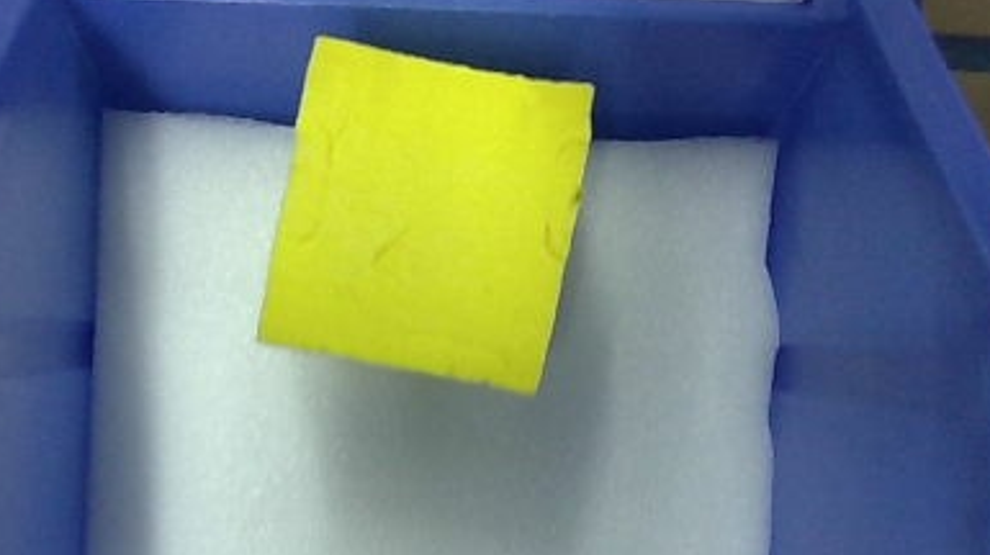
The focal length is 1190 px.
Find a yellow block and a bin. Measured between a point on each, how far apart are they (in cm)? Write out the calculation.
Yellow block: at (438, 170), depth ≈ 23.6 cm
Bin: at (921, 299), depth ≈ 22.1 cm
Gap in the image plane ≈ 9.3 cm
Depth gap = 23.6 - 22.1 = 1.5 cm
Total distance = sqrt(gap in the image plane^2 + depth gap^2) = sqrt(9.3^2 + 1.5^2) = 9.4 cm
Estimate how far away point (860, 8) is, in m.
0.254
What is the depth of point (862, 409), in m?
0.246
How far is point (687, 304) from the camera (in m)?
0.297
